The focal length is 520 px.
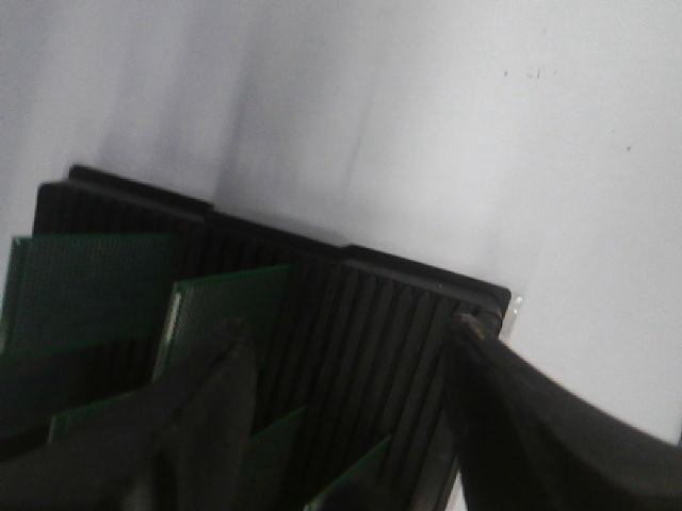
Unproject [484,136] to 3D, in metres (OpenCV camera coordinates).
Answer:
(0.078, -0.052, 0.286)

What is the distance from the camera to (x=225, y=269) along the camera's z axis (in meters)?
0.276

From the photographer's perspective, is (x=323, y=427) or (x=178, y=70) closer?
(x=323, y=427)

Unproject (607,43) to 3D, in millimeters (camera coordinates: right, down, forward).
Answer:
(138, -98, 274)

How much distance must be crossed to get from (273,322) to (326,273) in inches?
1.52

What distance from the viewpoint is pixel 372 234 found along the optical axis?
297mm

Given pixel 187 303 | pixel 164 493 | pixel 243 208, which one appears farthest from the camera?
pixel 243 208

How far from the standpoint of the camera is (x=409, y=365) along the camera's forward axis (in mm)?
266

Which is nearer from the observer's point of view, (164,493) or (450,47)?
(164,493)

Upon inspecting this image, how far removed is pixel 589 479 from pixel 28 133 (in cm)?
35.5

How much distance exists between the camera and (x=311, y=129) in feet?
0.983

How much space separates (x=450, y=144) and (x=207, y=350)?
0.218 meters

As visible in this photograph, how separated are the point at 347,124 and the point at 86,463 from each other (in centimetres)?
25.0

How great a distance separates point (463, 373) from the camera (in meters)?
0.107

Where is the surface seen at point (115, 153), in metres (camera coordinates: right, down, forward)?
(-0.136, -0.047, 0.317)

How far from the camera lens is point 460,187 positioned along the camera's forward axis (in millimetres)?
289

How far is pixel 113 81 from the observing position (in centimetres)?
31.6

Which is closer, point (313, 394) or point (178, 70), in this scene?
point (313, 394)

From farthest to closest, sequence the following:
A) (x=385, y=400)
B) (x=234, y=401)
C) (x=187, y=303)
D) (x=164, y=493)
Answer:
(x=385, y=400), (x=187, y=303), (x=234, y=401), (x=164, y=493)

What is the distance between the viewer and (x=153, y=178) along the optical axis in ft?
1.032

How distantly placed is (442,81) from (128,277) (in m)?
0.195

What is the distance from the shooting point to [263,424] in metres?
0.283

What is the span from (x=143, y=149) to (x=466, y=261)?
20.1cm
